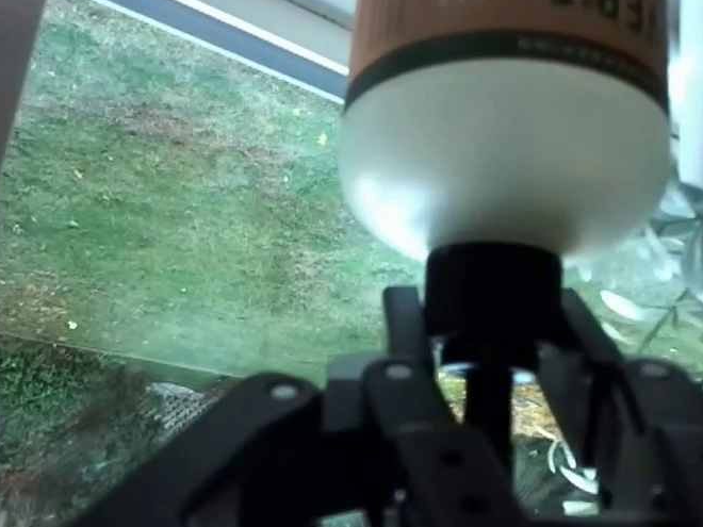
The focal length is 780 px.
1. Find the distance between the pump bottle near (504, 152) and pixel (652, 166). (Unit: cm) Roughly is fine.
3 centimeters
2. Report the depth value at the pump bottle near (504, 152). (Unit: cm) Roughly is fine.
14 centimeters
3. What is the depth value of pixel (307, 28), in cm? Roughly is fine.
25 centimeters
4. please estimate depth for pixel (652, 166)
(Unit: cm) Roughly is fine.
15 centimeters
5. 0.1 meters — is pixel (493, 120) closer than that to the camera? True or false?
false
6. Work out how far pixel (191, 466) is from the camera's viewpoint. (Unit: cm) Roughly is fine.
10 centimeters
